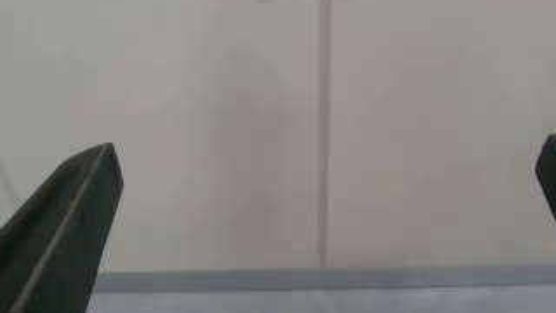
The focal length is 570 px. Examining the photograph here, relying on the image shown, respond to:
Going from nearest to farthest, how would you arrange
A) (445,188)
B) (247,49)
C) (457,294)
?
(247,49), (445,188), (457,294)

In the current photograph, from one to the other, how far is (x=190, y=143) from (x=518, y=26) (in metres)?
0.351

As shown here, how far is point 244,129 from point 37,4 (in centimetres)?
22.8

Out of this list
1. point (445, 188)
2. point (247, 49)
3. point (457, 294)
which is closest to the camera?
point (247, 49)

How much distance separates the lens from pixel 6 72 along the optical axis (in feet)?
1.859

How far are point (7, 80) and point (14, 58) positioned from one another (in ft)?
0.095

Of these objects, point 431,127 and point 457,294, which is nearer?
point 431,127

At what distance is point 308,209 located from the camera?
2.226 ft

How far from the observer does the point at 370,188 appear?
0.660 metres

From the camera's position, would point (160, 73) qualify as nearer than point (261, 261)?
Yes

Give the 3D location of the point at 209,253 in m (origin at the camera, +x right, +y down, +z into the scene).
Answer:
(-0.088, 0.124, 0.726)

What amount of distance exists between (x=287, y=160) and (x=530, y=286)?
0.454 metres

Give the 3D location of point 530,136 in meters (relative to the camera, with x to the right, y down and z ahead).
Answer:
(0.279, -0.022, 0.617)

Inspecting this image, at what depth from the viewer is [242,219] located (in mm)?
689

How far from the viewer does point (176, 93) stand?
579mm

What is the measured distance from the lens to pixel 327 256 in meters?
0.730

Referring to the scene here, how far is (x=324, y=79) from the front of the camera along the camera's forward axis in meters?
0.569

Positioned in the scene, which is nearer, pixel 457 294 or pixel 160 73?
pixel 160 73

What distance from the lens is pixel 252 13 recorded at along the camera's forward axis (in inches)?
20.72

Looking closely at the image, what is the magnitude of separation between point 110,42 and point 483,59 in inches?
14.28

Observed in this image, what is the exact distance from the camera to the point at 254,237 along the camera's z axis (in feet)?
2.324

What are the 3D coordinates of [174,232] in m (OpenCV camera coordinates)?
(-0.128, 0.094, 0.701)

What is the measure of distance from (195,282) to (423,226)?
342 mm
